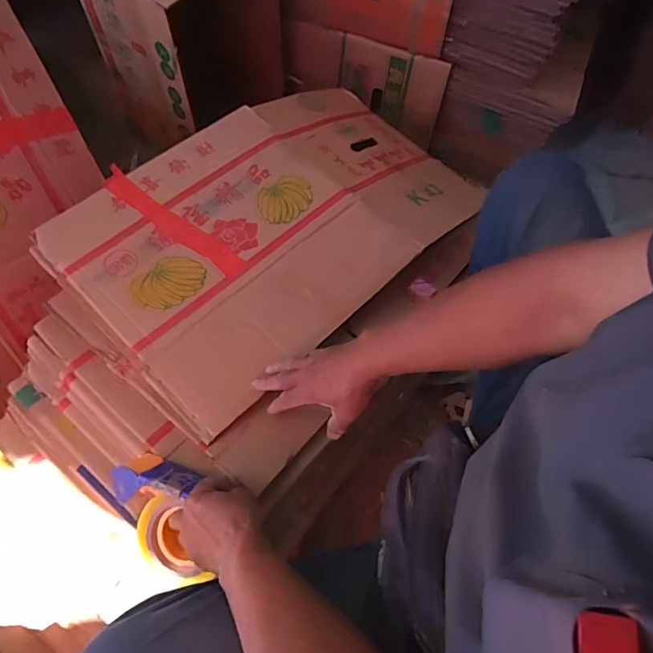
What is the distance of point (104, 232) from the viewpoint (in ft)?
2.388

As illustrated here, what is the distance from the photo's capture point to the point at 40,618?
65.9 cm

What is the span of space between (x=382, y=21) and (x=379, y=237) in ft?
2.262

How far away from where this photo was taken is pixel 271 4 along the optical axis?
1178 millimetres

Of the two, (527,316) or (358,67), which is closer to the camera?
(527,316)

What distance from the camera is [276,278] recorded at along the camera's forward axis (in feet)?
2.336

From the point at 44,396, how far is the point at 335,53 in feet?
3.363

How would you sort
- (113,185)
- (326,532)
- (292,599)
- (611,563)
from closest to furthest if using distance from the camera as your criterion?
(611,563)
(292,599)
(113,185)
(326,532)

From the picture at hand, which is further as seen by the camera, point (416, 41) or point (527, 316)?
point (416, 41)

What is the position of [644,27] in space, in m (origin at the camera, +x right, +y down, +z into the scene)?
(0.837, -0.786, 1.293)

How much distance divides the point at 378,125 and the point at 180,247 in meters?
0.522

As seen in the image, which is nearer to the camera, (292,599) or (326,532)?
(292,599)

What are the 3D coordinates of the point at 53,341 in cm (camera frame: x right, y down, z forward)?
(-37.7, 2.1, 68.5)

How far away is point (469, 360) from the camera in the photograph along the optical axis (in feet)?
1.438

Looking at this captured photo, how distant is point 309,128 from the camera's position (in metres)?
0.906

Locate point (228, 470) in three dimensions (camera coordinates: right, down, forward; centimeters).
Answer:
(-12.3, 18.0, 61.6)

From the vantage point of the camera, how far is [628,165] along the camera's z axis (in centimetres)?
144.8

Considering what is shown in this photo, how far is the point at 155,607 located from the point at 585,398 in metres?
0.395

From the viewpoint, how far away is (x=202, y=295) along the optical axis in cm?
69.4

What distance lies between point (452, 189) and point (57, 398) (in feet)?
2.455

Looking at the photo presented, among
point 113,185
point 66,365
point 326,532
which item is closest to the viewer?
point 66,365

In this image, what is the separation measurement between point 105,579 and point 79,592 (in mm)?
46

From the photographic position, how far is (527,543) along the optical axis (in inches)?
10.56
